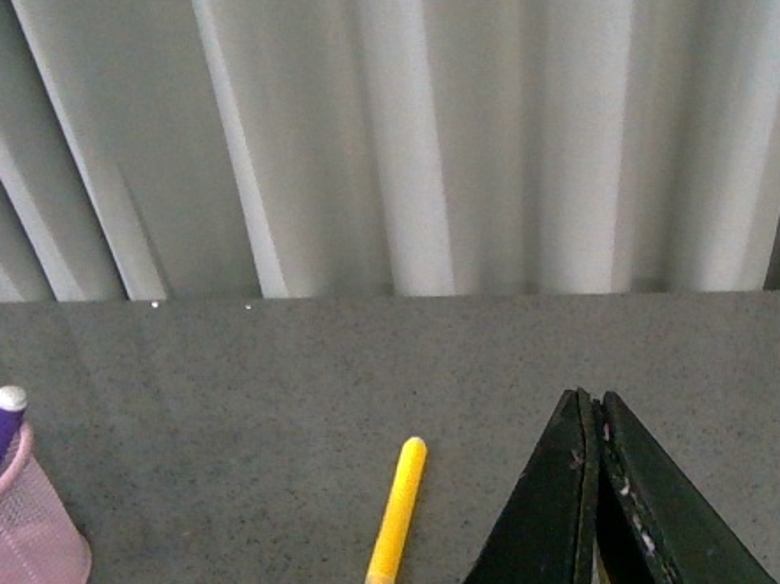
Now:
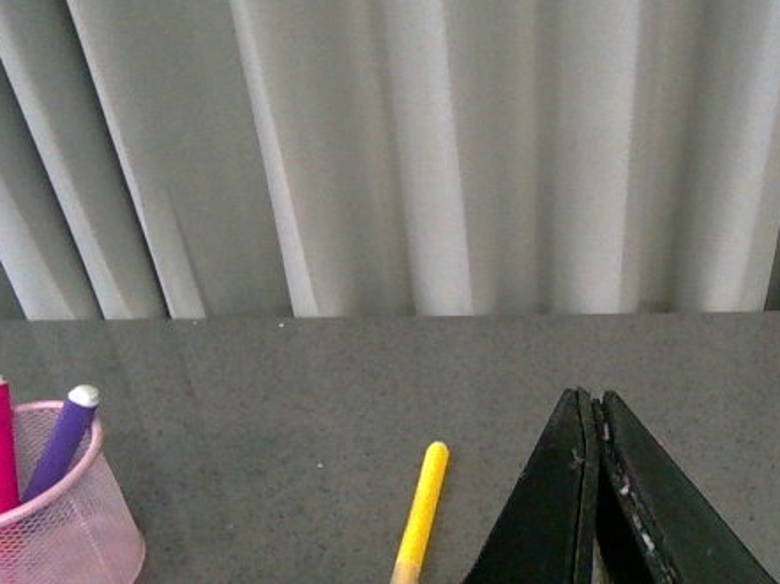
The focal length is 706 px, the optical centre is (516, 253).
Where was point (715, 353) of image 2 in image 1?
[713, 337]
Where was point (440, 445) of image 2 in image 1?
[417, 441]
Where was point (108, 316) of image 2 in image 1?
[60, 298]
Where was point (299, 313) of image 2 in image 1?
[267, 293]
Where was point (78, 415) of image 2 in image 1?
[2, 420]
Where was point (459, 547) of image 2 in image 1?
[437, 556]
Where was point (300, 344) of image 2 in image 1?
[268, 329]
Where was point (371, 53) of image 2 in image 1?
[341, 12]
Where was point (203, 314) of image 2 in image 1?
[164, 295]
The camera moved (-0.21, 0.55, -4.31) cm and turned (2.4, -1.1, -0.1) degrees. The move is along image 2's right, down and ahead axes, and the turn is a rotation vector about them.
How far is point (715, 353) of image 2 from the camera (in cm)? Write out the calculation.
In image 1: (713, 337)
Lens distortion: small
Corrected for the turn = (713, 337) rotated by (-2.4, 1.1, 0.1) degrees = (729, 368)
Disparity in y = 368 − 353 = 15 px
Pixels from centre = 368 − 253 = 115 px
Depth = (focal length × move down − pixels from centre × move ahead) ÷ disparity = (706 × 0.55 − 115 × (-4.31)) ÷ 15 = (388.3 − (-495.65)) ÷ 15 = 883.95 ÷ 15 = 58.9 cm
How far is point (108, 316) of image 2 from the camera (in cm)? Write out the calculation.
In image 1: (60, 298)
Lens distortion: small
Corrected for the turn = (60, 298) rotated by (-2.4, 1.1, 0.1) degrees = (77, 326)
Disparity in x = 77 − 108 = -31 px
Pixels from centre = 77 − 516 = -439 px
Depth = (focal length × move right − pixels from centre × move ahead) ÷ disparity = (706 × (-0.21) − (-439) × (-4.31)) ÷ (-31) = (-148.26 − 1892.09) ÷ (-31) = -2040.35 ÷ (-31) = 65.8 cm
